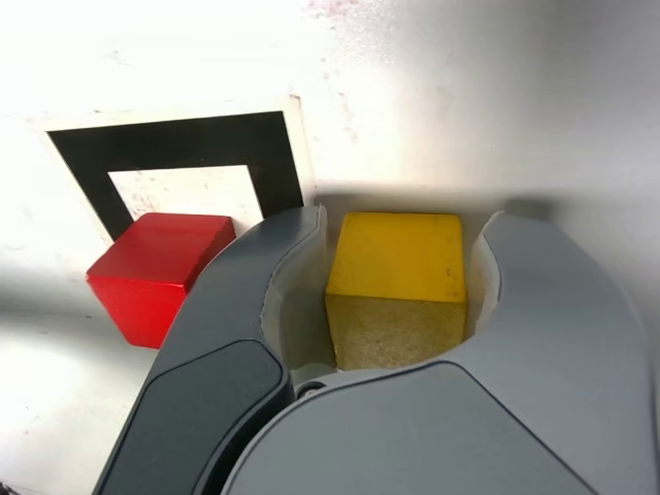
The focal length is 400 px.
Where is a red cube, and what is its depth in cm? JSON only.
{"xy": [161, 269], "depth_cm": 13.9}
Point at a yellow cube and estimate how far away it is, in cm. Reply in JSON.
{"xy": [396, 259], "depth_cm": 12.2}
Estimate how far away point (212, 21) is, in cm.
11.5
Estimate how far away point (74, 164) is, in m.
0.161
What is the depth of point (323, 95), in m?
0.122
